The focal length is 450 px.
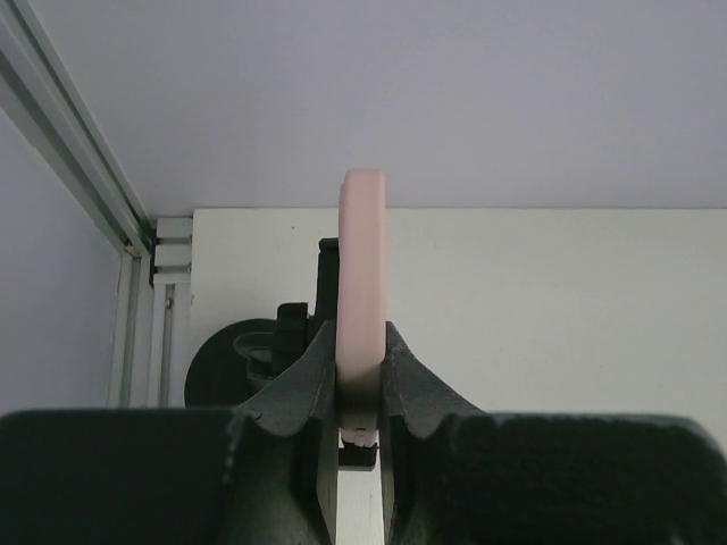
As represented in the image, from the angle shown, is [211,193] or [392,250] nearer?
[211,193]

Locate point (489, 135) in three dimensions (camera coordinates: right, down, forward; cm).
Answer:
(10.3, -12.0, 37.1)

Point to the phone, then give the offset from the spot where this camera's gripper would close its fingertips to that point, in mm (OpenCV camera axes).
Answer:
[364,261], offset (1, -22, -29)

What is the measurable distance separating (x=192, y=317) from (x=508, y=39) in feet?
1.082

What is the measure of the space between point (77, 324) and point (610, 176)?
0.502 meters

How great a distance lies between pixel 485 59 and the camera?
0.296 metres

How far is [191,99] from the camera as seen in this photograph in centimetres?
30.7

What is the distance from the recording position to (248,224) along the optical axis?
0.439 metres

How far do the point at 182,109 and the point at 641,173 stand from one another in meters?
0.432

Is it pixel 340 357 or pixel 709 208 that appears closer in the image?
pixel 340 357

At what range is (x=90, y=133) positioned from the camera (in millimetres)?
316

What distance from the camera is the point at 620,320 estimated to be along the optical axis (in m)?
0.471

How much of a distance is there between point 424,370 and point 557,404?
378 mm

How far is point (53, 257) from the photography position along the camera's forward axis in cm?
30.5

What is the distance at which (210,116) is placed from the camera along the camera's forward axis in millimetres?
324

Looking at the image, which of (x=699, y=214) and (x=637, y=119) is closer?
(x=637, y=119)

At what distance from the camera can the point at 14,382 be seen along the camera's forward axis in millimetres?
255

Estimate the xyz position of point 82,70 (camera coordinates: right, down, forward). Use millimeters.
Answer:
(-179, -132, 278)
